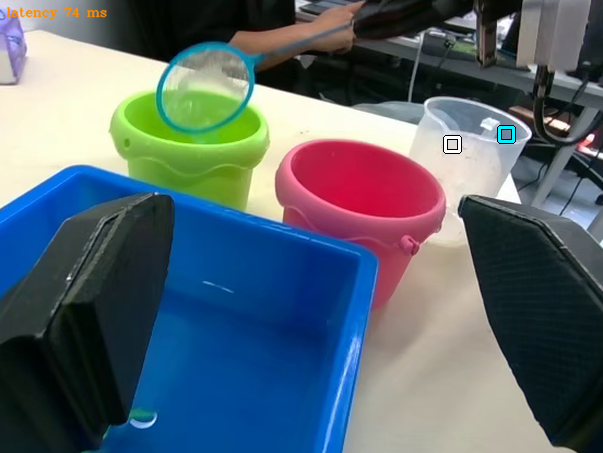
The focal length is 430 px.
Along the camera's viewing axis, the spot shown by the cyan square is 0.368 meters out.
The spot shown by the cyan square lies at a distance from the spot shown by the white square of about 0.064 meters.
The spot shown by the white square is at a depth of 0.339 meters.
